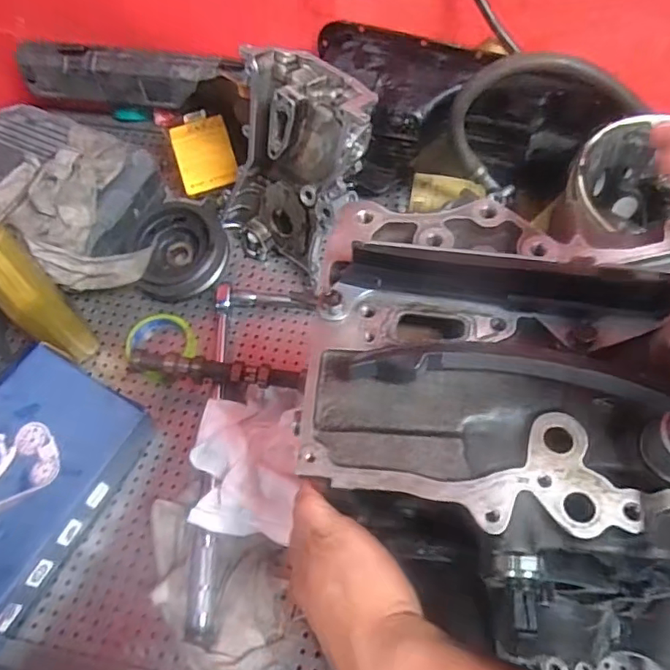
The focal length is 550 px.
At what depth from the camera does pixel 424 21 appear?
744mm

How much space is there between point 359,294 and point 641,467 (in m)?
0.16

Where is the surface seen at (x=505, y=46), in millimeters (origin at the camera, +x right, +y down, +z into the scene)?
(220, -372, 710)

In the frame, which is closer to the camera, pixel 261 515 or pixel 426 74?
pixel 261 515

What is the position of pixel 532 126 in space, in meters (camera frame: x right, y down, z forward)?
(0.255, -0.269, 0.709)

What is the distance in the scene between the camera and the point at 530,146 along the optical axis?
732 millimetres

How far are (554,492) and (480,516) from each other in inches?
1.43

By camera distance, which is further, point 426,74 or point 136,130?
point 136,130

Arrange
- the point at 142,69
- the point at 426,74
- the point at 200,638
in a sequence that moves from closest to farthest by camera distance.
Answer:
the point at 200,638, the point at 426,74, the point at 142,69

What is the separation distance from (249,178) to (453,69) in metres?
0.30

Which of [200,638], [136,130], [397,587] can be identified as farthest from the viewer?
[136,130]

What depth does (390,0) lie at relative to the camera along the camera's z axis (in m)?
0.73

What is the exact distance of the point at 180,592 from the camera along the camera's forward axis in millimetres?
594

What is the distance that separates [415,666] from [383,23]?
749mm

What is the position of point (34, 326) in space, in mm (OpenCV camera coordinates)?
(-360, -10, 653)

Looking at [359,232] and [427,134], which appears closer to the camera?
[359,232]

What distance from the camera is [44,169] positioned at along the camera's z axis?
74.0 centimetres

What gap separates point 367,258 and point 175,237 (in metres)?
0.56

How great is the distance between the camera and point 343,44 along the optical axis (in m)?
0.75

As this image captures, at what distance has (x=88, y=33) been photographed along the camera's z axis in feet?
2.87

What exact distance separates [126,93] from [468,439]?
0.84 metres

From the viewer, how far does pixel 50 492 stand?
0.59 metres

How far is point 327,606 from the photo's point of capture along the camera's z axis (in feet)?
1.08
